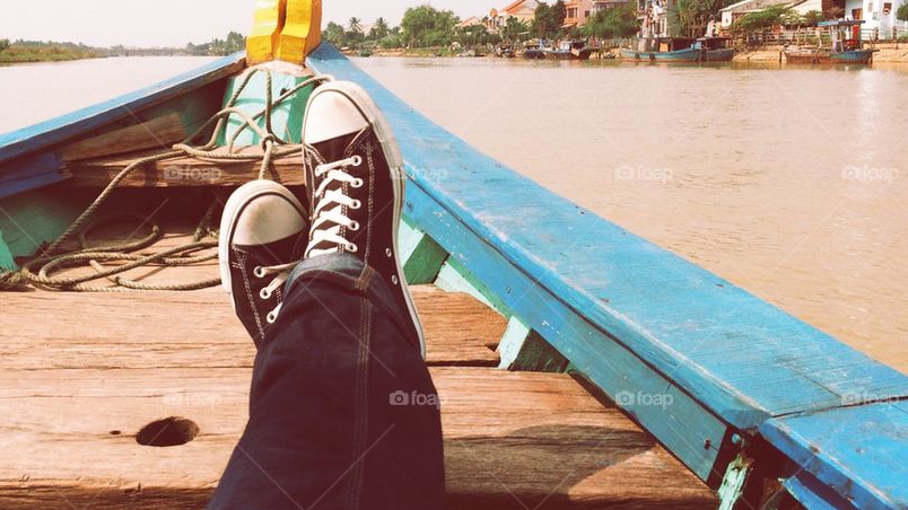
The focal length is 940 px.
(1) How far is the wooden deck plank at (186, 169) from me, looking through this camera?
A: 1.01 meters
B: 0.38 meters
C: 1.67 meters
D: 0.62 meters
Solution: C
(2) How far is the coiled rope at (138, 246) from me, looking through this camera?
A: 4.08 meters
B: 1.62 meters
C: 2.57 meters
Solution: B
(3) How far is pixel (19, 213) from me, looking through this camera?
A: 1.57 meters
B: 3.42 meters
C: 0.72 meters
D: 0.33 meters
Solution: A
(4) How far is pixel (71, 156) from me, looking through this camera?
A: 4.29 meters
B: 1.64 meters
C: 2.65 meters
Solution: B
